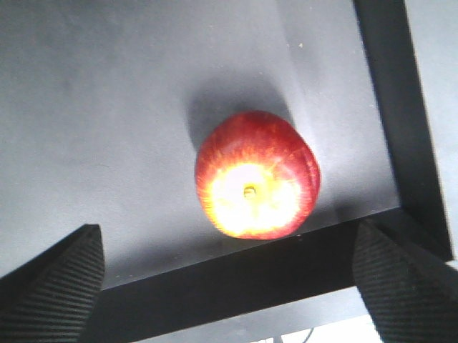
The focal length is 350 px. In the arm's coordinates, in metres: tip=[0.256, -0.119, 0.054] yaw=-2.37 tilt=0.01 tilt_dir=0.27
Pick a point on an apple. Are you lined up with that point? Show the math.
Apple: pixel (258, 171)
Going straight down, the gripper lands at: (230, 172)
Error right in the image ≈ 0.014 m
Error up in the image ≈ 0.002 m
Image right, in the arm's axes = (cos(yaw), sin(yaw)) = (cos(-2.37), sin(-2.37)) = (-0.717, -0.697)
Image up, in the arm's axes = (-sin(yaw), cos(yaw)) = (0.697, -0.717)
Move = error right × image right + error up × image up = 0.014 × (-0.717, -0.697) + 0.002 × (0.697, -0.717) = (-0.009, -0.011) m
Goal = tip + move = (0.256, -0.119) + (-0.009, -0.011) = (0.247, -0.130) m
Distance to move = √((-0.009)² + (-0.011)²) = 0.014 m
Lined up (within 0.02 m)? 0.014 < 0.02, so yes
